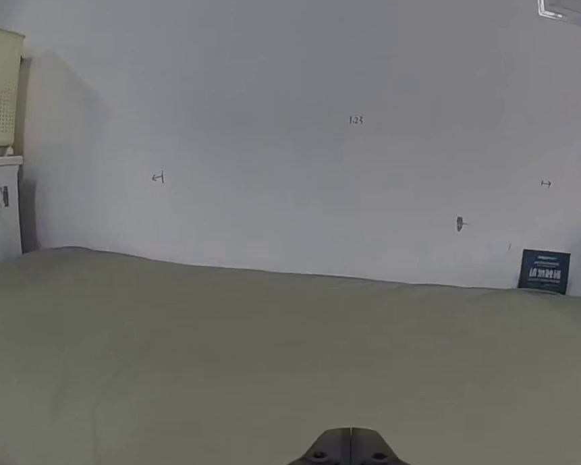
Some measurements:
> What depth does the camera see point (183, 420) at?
about 41.7 cm
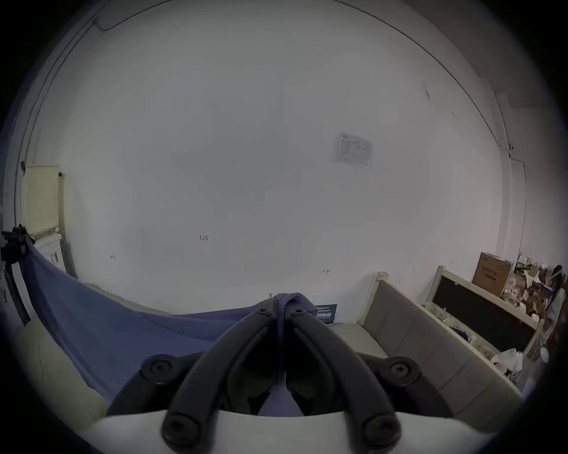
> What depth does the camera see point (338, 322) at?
about 90.9 cm
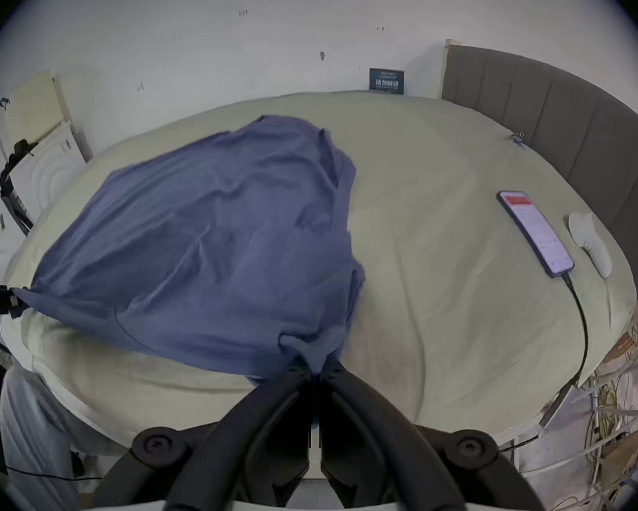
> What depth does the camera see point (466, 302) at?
about 18.0 cm
